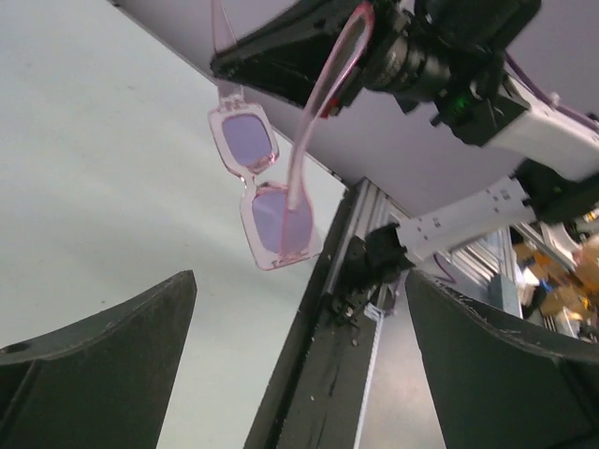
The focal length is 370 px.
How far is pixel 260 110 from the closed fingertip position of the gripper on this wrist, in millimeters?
179

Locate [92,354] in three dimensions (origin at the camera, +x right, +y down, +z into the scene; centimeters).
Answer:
(-4.5, 2.7, 7.7)

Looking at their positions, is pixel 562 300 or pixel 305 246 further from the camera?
pixel 562 300

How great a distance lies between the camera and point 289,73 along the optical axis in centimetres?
27.1

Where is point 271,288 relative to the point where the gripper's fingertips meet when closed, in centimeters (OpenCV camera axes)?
(-5.0, 8.5, 46.3)

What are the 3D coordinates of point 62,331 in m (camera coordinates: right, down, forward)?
(-0.057, 0.025, 0.086)

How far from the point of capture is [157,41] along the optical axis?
2.566 ft

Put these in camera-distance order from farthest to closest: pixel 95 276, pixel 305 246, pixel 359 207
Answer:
pixel 359 207 → pixel 95 276 → pixel 305 246

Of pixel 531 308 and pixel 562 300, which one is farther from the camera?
pixel 562 300

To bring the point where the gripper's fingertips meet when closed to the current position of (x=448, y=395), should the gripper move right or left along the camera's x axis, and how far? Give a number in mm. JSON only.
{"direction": "right", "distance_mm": 45}

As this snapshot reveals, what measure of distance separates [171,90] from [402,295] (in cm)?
63.8

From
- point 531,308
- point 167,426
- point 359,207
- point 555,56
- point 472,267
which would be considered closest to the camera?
point 167,426

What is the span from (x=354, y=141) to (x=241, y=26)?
35.4cm

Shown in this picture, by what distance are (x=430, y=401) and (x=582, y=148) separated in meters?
0.491

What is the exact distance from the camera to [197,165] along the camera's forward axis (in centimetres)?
66.4

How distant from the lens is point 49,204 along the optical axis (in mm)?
487

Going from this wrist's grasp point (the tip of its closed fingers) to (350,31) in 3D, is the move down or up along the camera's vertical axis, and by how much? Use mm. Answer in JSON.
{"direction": "up", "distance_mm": 151}

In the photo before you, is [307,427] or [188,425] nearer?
[188,425]

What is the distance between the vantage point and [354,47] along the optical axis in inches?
10.07

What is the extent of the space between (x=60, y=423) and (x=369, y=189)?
0.888 m

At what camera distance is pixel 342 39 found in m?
0.252

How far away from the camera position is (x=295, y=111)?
33.82 inches

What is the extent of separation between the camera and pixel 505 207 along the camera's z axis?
525mm

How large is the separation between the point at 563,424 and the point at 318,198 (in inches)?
29.48

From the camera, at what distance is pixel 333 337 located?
623 mm

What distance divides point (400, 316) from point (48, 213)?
2.060ft

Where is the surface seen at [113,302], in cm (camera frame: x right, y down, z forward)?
(-24.4, 9.7, 46.8)
